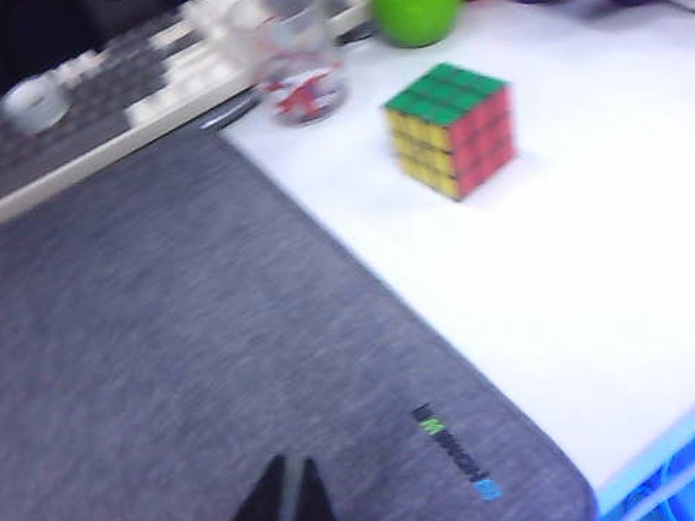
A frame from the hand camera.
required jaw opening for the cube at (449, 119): 3.4 inches
